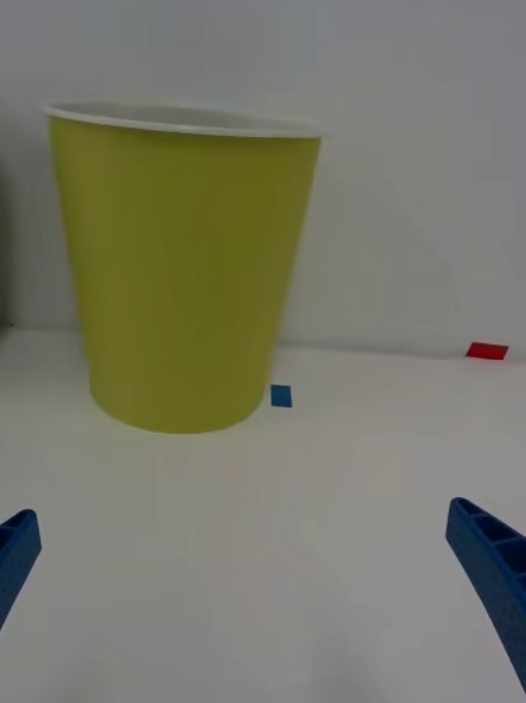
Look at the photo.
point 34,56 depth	45.7cm
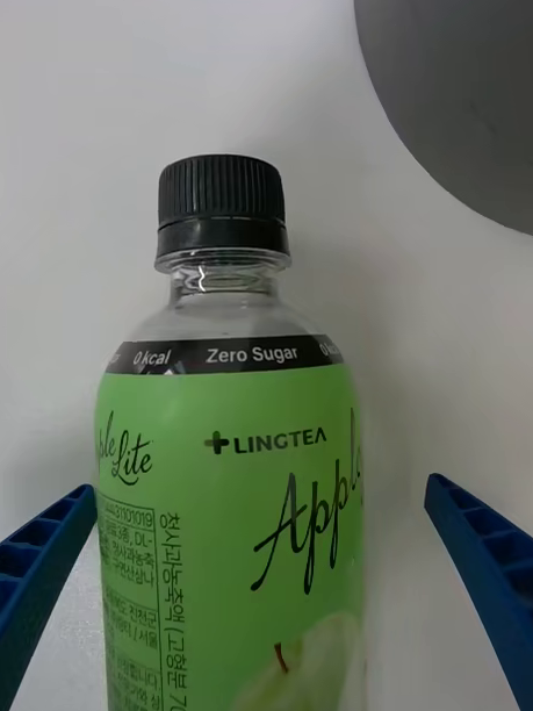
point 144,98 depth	14.2cm
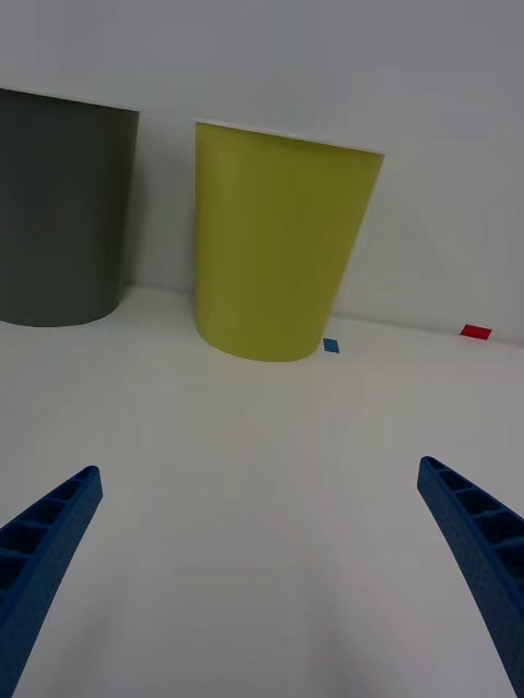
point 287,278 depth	42.9cm
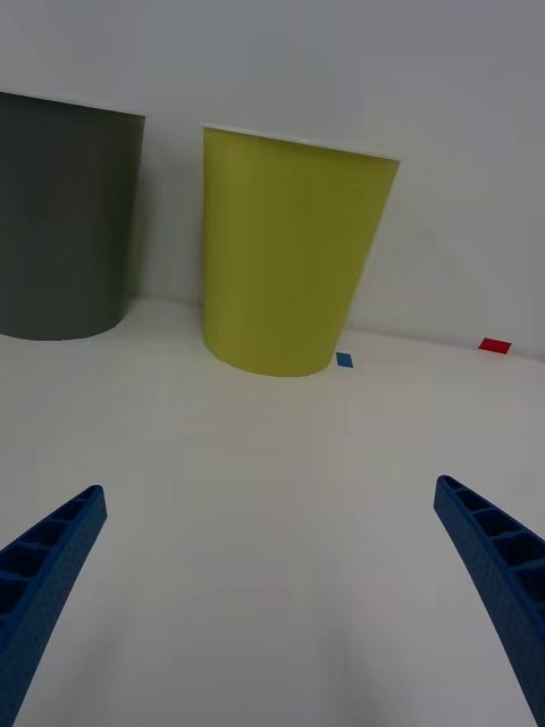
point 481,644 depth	24.5cm
